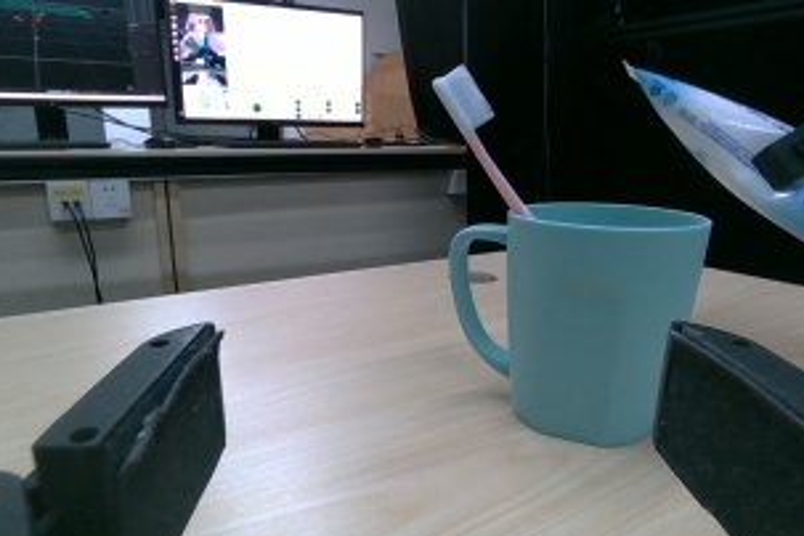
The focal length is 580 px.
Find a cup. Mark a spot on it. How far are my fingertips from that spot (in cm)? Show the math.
Where the fingertips would meet: at (434, 352), depth ≈ 11.2 cm
Cup: at (603, 258), depth ≈ 23.0 cm
Ahead = object depth - fingertip depth = 23.0 - 11.2 = 11.8 cm
Right of the fingertips ≈ 7.9 cm
Down from the fingertips ≈ -3.0 cm
Distance = sqrt(ahead^2 + right^2 + down^2) = sqrt(11.8^2 + 7.9^2 + (-3.0)^2) = 14.5 cm
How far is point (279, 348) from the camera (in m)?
0.38
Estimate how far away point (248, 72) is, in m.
1.69
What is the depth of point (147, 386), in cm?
7.6
